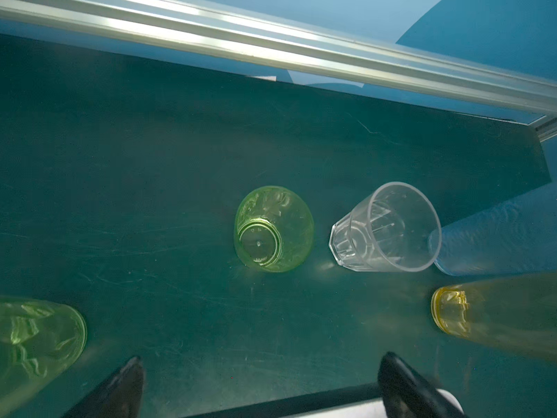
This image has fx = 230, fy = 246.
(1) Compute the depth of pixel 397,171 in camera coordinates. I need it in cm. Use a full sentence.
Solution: Measured from the camera, pixel 397,171 is 36.5 cm away.
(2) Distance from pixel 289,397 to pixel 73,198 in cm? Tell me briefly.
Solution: Straight-line distance, pixel 73,198 to pixel 289,397: 29.8 cm.
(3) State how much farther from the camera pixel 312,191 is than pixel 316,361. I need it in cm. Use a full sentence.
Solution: Seen from the camera, pixel 312,191 lies further off than pixel 316,361 by about 5.7 cm.
